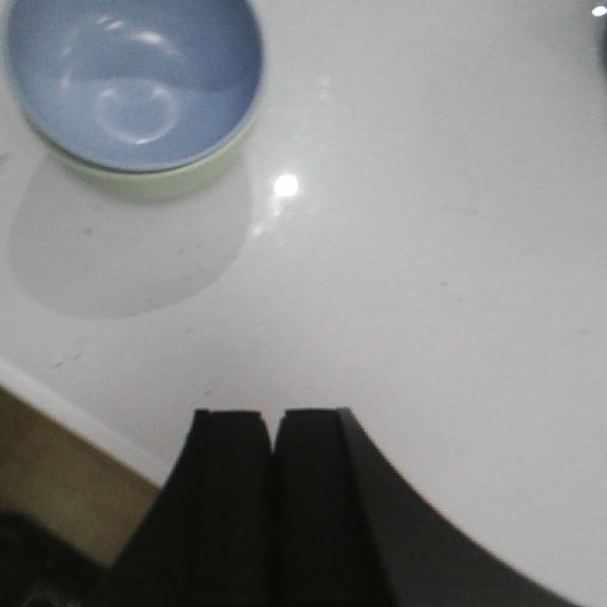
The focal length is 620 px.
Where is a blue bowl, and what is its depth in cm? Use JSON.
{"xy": [137, 85], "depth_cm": 38.4}
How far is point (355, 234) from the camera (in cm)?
37.3
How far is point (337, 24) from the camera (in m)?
0.437
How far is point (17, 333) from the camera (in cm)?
34.0
